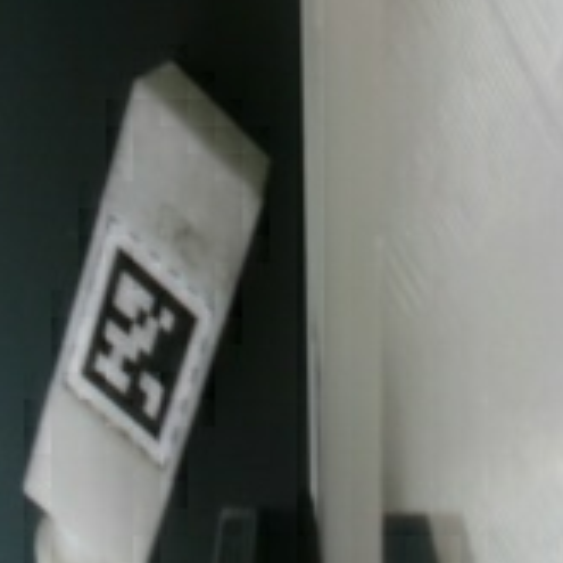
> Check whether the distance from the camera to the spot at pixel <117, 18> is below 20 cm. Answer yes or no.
Yes.
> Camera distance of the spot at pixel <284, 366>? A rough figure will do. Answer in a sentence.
The spot at pixel <284, 366> lies at roughly 15 cm from the camera.
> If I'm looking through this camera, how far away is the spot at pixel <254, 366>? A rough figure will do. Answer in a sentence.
The camera is separated from the spot at pixel <254, 366> by 15 cm.
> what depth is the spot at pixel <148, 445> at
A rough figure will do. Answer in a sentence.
The estimated depth of the spot at pixel <148, 445> from the camera is 13 cm.
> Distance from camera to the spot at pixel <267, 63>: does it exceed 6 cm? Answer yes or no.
Yes.
